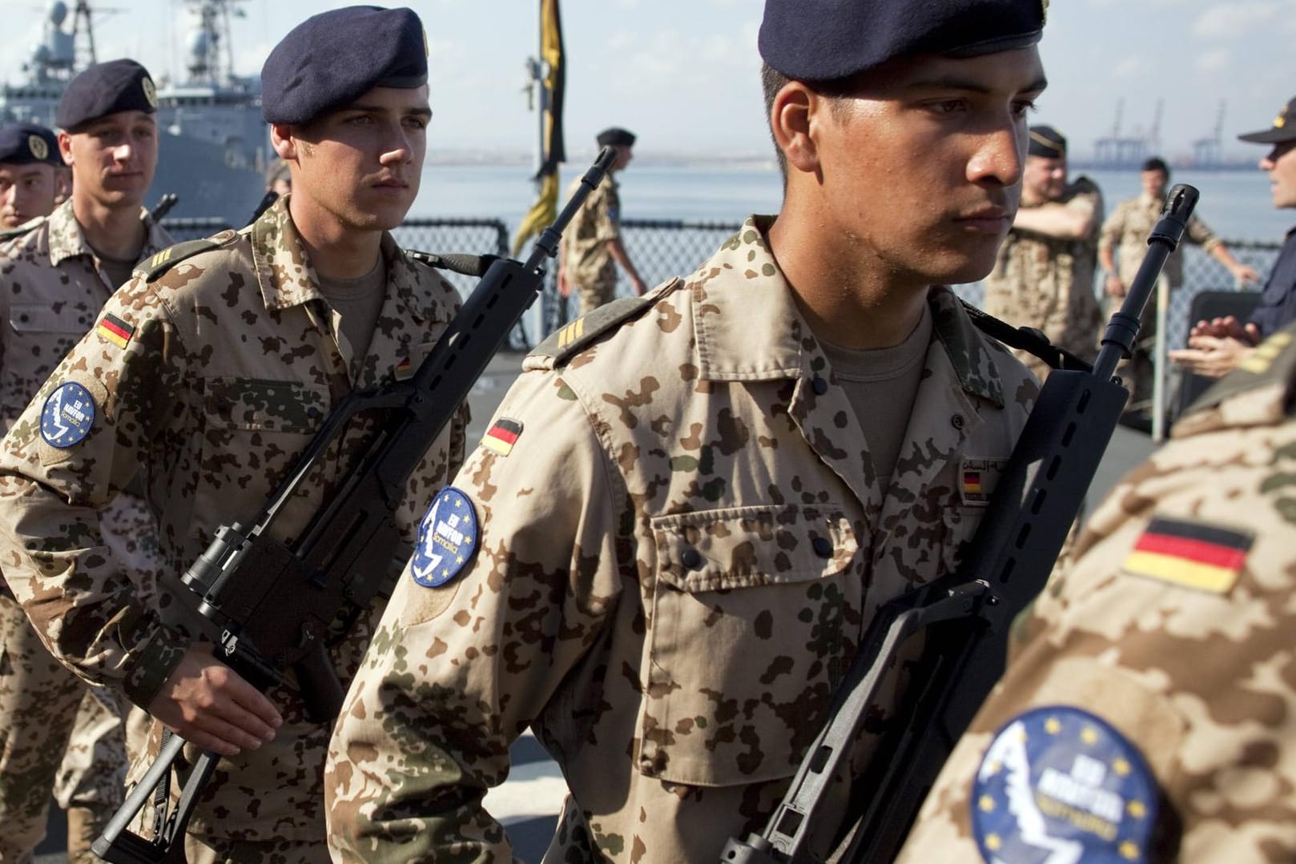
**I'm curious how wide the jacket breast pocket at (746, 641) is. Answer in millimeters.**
177 mm

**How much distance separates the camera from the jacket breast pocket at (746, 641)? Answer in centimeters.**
191 cm

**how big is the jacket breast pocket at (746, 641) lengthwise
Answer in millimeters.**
255 mm

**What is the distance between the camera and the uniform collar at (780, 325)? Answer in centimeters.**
197 cm

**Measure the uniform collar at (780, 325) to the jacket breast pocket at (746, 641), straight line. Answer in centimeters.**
29 cm

